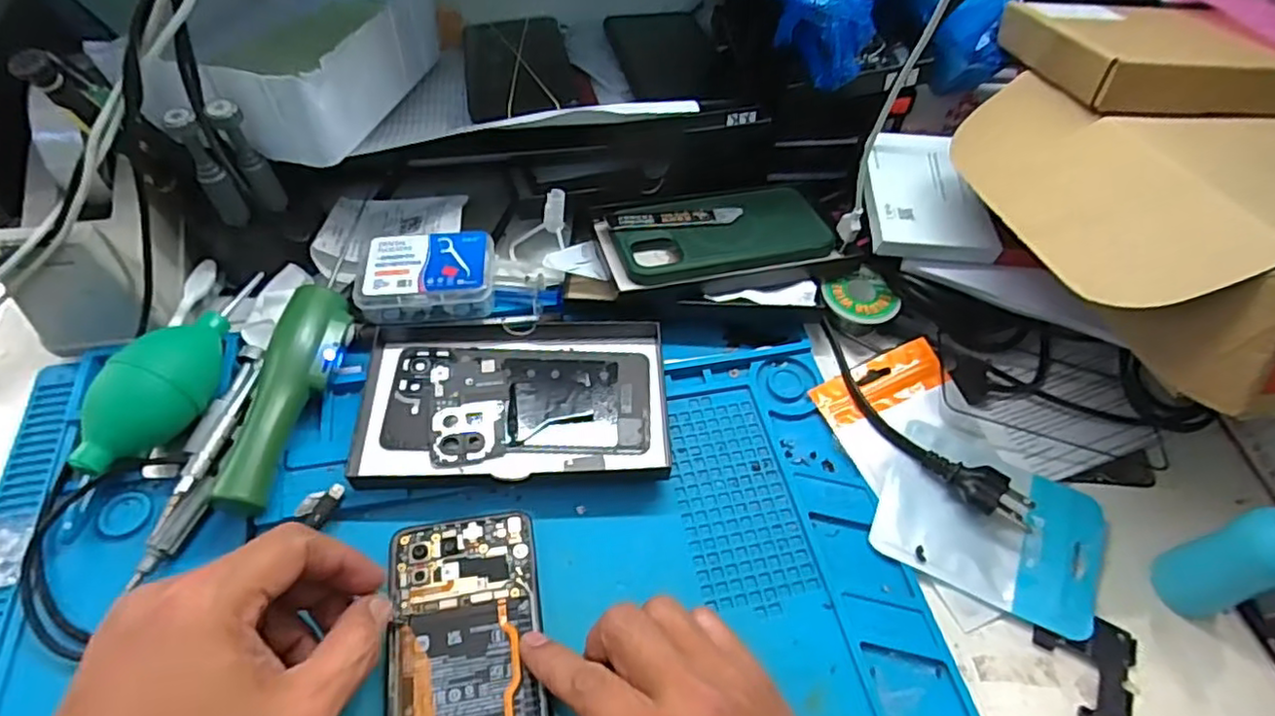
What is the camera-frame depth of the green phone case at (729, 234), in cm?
46.4
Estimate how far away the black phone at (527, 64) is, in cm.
50.4
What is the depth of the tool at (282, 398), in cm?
37.7
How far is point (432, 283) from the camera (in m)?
0.41
